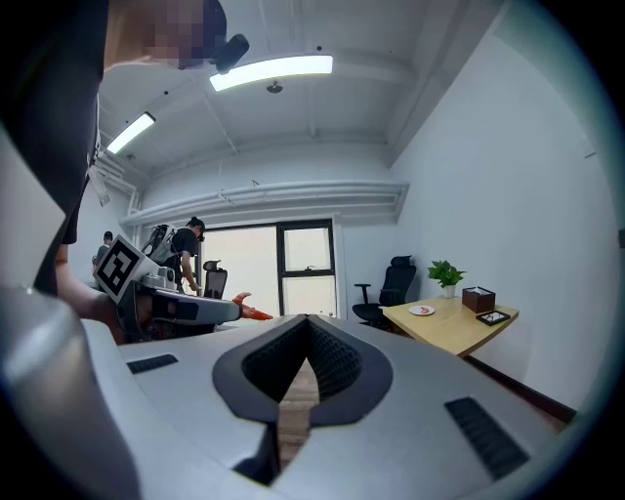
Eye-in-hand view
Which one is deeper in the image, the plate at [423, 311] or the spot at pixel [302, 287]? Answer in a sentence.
Seen from the camera, of the spot at pixel [302, 287] and the plate at [423, 311] the further one is the spot at pixel [302, 287].
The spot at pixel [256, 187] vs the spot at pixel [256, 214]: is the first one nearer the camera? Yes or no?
Yes
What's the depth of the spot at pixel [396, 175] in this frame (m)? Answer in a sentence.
The spot at pixel [396, 175] is at a depth of 2.02 m.
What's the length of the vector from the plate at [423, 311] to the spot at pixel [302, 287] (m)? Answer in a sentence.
Taking depth into account, the plate at [423, 311] and the spot at pixel [302, 287] are 1.95 m apart.
